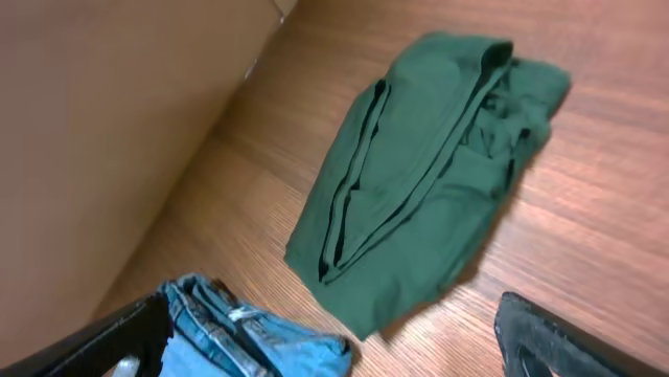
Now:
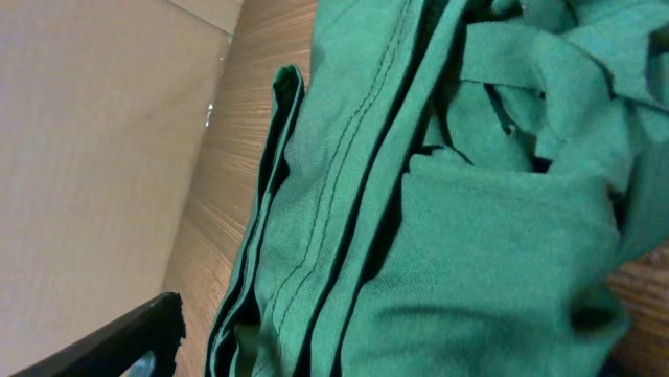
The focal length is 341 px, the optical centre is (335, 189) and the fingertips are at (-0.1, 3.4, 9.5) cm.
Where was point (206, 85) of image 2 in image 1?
[257, 46]
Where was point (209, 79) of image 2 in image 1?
[262, 38]
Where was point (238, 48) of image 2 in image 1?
[291, 30]
